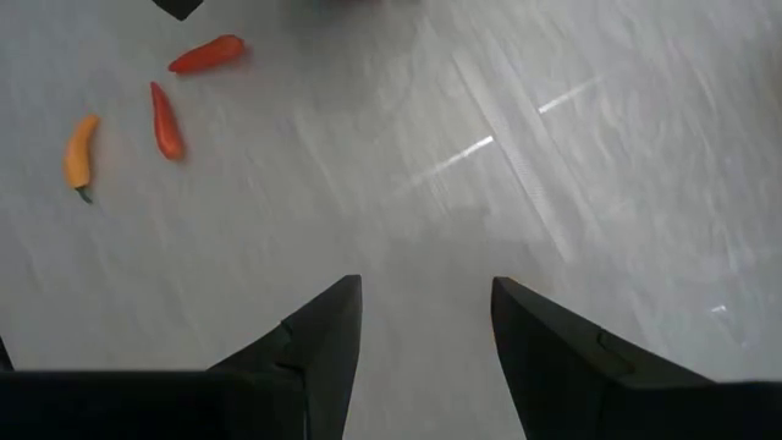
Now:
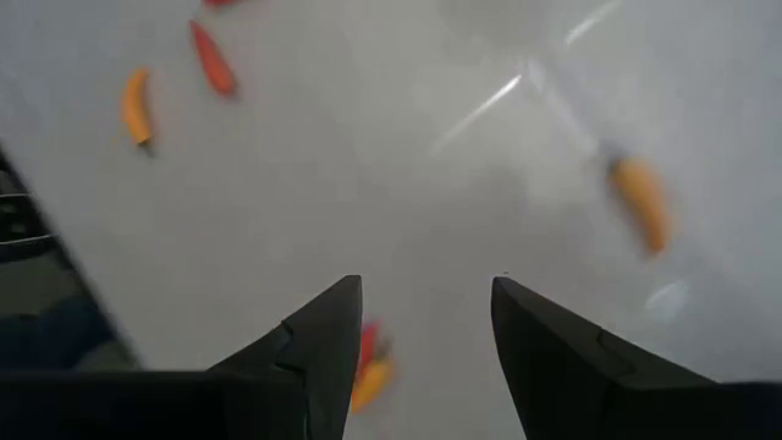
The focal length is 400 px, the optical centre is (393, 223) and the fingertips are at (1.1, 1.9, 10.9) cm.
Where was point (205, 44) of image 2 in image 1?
[162, 108]
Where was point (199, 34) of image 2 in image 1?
[158, 98]
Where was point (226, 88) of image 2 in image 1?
[174, 153]
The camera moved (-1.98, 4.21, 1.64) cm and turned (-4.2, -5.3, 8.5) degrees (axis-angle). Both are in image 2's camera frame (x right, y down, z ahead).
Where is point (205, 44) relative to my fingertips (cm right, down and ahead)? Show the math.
In image 1: (162, 108)
Lens distortion: small
With the camera's turn undone = (162, 108) rotated by (4.2, 5.3, -8.5) degrees = (189, 114)
Disparity in y = 114 - 44 = 70 px
Pixels from centre = 114 - 223 = -109 px
Depth = (focal length · move down - pixels from centre · move ahead) / disparity = (400 · 4.21 - (-109) · 1.64) / 70 = (1684 - (-178.76)) / 70 = 1862.76 / 70 = 26.6 cm
Right of the camera ≈ -12.6 cm
Down from the camera ≈ -12.1 cm
From the fingertips = (right, down, depth) - fingertips = (-12.6, -12.1, 26.6) - (1.1, 1.9, 10.9) = (-13.7, -14.0, 15.7) cm
Would closing now pinch that exact spot? no
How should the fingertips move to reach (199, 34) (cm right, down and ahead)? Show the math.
In image 1: (158, 98)
Lens distortion: small
With the camera's turn undone = (158, 98) rotated by (4.2, 5.3, -8.5) degrees = (184, 105)
Disparity in y = 105 - 34 = 71 px
Pixels from centre = 105 - 223 = -118 px
Depth = (focal length · move down - pixels from centre · move ahead) / disparity = (400 · 4.21 - (-118) · 1.64) / 71 = (1684 - (-193.52)) / 71 = 1877.52 / 71 = 26.4 cm
Right of the camera ≈ -12.9 cm
Down from the camera ≈ -12.6 cm
From the fingertips = (right, down, depth) - fingertips = (-12.9, -12.6, 26.4) - (1.1, 1.9, 10.9) = (-14.0, -14.5, 15.5) cm
Would closing now pinch that exact spot? no
